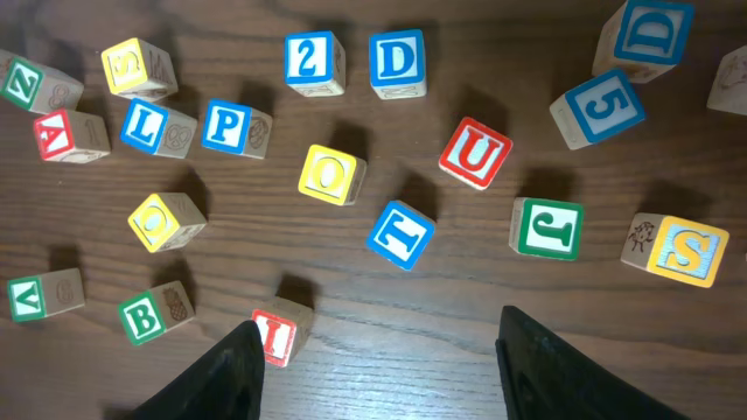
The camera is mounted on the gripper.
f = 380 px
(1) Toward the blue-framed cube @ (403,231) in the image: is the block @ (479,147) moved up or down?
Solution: Down.
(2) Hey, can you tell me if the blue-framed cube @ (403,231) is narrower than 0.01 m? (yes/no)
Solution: No.
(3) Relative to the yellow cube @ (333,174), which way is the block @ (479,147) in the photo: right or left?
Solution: Right.
